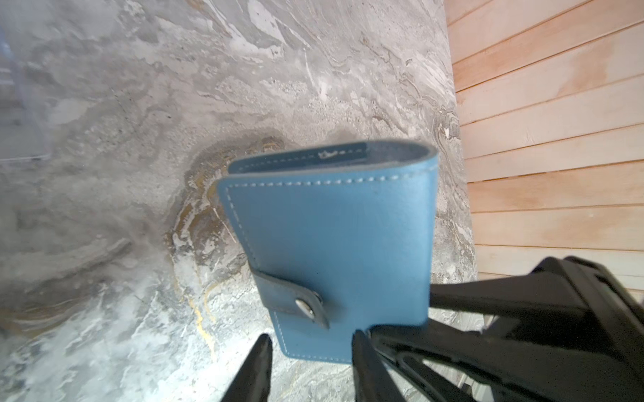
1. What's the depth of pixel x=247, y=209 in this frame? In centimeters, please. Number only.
8.1
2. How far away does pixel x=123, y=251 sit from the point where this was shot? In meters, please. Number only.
0.118
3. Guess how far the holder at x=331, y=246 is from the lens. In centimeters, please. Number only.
8.3
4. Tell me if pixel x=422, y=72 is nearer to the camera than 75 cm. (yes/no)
yes
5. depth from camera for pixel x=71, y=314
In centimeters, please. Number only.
10.3
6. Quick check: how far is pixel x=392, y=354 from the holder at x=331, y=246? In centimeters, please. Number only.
6.0
